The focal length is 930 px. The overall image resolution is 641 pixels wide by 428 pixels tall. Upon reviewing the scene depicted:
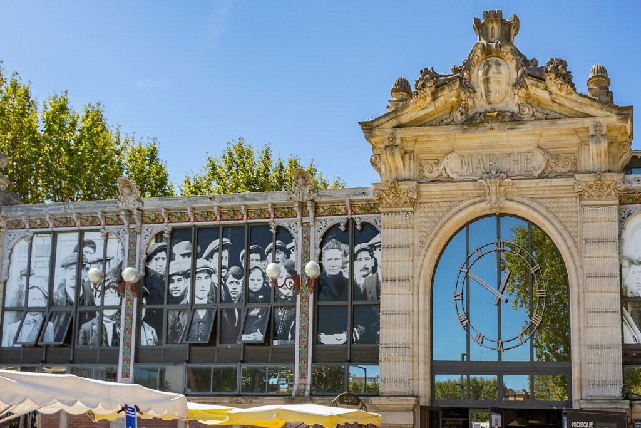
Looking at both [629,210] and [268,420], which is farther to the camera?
[629,210]

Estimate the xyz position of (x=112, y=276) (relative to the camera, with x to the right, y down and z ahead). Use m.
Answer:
(-6.19, 1.84, 27.73)

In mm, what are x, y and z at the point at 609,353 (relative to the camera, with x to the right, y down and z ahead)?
(7067, 3415, 22797)

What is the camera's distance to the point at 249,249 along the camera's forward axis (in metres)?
26.8

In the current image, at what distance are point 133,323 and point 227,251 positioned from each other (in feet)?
11.2

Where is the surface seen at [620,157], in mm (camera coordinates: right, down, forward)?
(7684, -1445, 23906)

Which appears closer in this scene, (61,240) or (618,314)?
(618,314)

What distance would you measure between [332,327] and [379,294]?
1.59m

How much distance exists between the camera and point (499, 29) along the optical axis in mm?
24875

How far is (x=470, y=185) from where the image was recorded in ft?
81.0

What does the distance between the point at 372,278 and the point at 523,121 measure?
5.88 meters

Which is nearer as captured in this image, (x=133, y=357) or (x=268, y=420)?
(x=268, y=420)

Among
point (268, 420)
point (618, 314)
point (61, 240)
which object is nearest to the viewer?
point (268, 420)

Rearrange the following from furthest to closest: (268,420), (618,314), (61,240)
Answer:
(61,240) → (618,314) → (268,420)

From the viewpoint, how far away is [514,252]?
2438cm

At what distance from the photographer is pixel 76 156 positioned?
128 ft

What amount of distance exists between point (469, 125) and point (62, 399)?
555 inches

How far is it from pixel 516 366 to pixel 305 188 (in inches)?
295

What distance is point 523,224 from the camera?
24547 mm

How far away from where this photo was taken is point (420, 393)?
24.1 m

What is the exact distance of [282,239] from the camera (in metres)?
26.6

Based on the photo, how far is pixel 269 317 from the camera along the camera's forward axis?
26047mm

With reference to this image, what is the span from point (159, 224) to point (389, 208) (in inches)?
277
